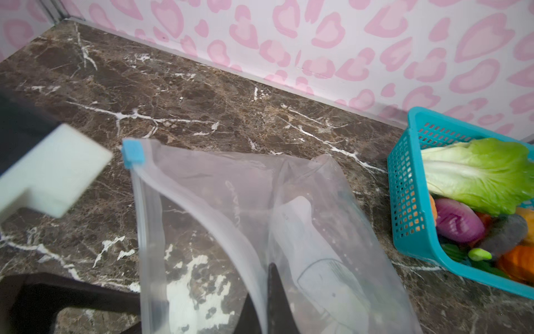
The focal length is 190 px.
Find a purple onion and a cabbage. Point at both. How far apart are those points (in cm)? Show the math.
Purple onion: at (459, 224), depth ≈ 30.0 cm
Cabbage: at (481, 173), depth ≈ 31.0 cm
Gap across the image ≈ 9.0 cm
Depth gap = 31.0 − 30.0 = 1.0 cm
Straight-line distance = √(gap across the image² + depth gap²) = √(9.0² + 1.0²) = 9.1 cm
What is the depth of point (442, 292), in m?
0.310
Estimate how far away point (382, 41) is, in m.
0.369
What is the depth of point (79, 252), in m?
0.253
